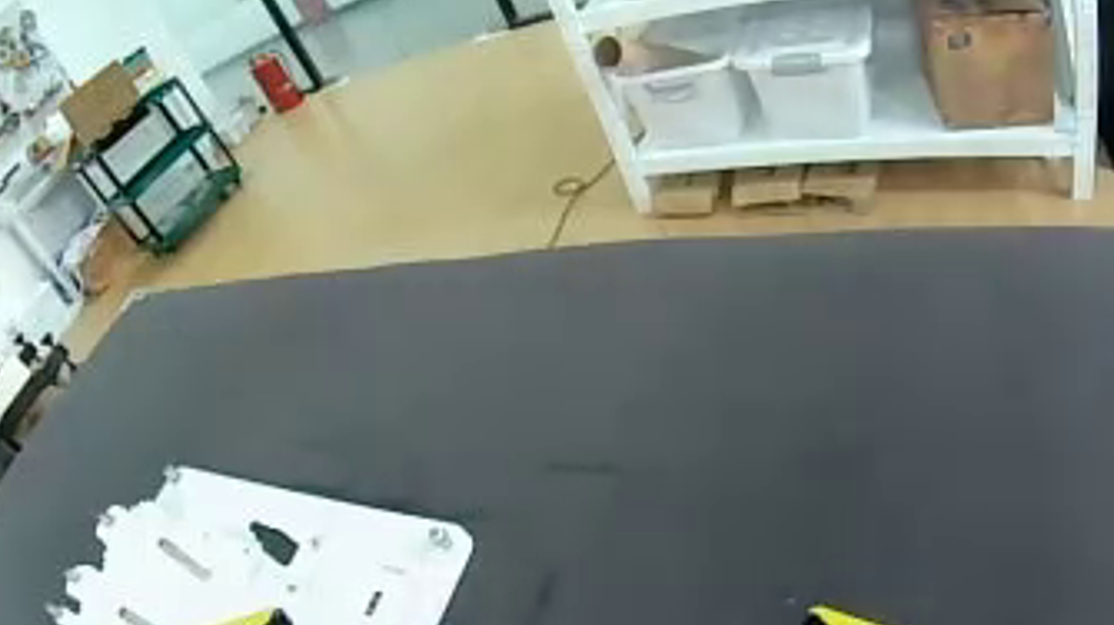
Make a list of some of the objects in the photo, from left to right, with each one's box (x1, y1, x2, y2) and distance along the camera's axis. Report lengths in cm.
- brown cardboard box: [60, 63, 140, 150]; 261.5 cm
- red fire extinguisher: [249, 53, 303, 113]; 330.6 cm
- white plastic bin: [609, 17, 748, 150]; 143.4 cm
- brown cardboard box: [652, 173, 722, 216]; 162.2 cm
- white plastic bin: [732, 0, 871, 140]; 126.0 cm
- brown cardboard box: [732, 166, 805, 209]; 154.0 cm
- brown cardboard box: [801, 163, 878, 209]; 140.9 cm

